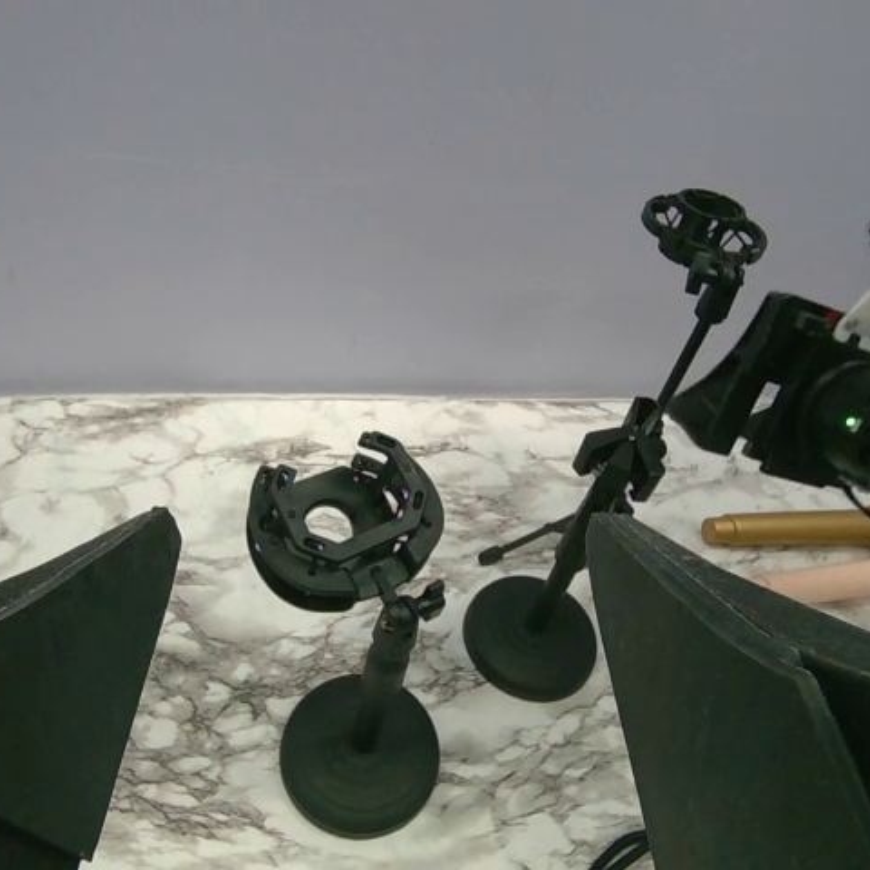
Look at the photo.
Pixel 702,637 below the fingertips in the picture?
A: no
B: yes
B
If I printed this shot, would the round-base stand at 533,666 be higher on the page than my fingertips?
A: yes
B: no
B
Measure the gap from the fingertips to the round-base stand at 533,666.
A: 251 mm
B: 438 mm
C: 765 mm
B
